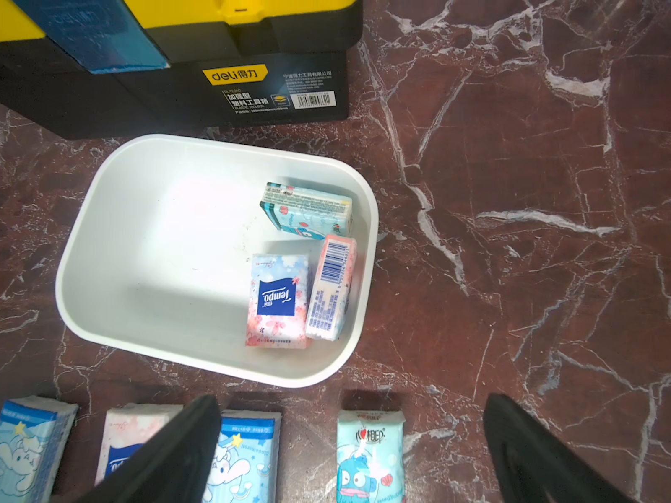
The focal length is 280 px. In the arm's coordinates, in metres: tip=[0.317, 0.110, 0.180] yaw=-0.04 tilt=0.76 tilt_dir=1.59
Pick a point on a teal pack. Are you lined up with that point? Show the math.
Teal pack: pixel (370, 432)
Where the gripper would land if it went straight down: (362, 365)
Offset right in the image ≈ 0.007 m
Offset up in the image ≈ -0.042 m
Image right, in the arm's axes = (cos(yaw), sin(yaw)) = (cos(-0.04), sin(-0.04)) = (0.999, -0.040)
Image up, in the arm's axes = (-sin(yaw), cos(yaw)) = (0.040, 0.999)
Move = offset right × image right + offset up × image up = 0.007 × (0.999, -0.040) + (-0.042) × (0.040, 0.999) = (0.005, -0.042) m
Goal = tip + move = (0.317, 0.110) + (0.005, -0.042) = (0.322, 0.068) m
Length of the move = √(0.005² + (-0.042)²) = 0.042 m
Lined up (within 0.02 m)? 0.042 ≥ 0.02, so no
